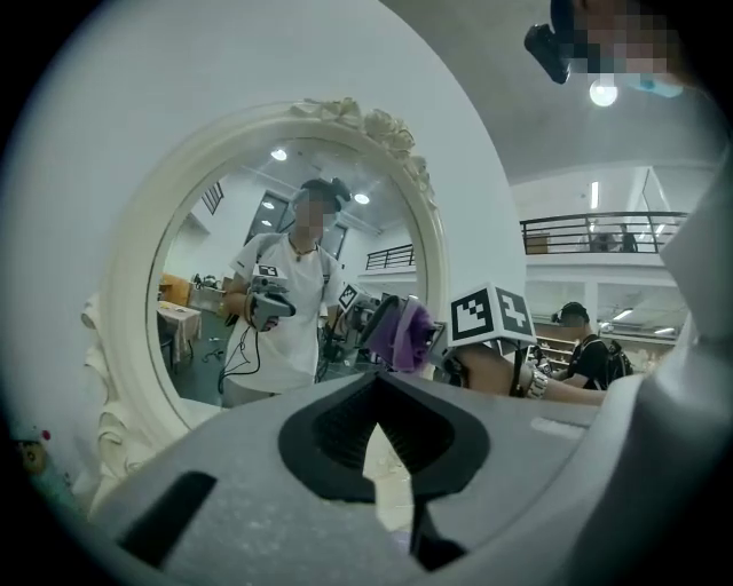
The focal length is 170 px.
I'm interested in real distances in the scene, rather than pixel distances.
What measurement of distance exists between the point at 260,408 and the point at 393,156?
0.364 metres

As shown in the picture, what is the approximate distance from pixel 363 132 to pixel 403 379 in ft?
1.099

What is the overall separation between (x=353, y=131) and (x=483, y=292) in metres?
0.299

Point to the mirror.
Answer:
(126, 287)

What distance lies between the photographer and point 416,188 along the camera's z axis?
295 millimetres

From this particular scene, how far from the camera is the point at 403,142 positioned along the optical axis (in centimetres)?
24.6

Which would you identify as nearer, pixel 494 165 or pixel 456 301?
pixel 456 301

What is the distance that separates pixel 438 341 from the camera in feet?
0.689

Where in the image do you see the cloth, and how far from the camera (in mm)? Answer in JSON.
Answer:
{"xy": [401, 334], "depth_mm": 275}

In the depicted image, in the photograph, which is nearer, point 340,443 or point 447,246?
point 340,443

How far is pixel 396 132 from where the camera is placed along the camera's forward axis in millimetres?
234

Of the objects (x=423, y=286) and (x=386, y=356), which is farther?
(x=423, y=286)

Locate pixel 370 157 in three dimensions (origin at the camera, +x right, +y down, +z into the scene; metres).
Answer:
(0.000, -0.237, 0.261)

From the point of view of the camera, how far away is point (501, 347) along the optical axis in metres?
0.166

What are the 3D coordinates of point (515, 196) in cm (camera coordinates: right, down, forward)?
(365.6, -239.0, 325.9)

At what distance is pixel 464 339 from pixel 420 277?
0.218m

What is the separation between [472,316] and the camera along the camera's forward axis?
0.174 meters

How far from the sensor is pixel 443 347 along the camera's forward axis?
0.197 meters

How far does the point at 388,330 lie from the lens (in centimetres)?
29.3
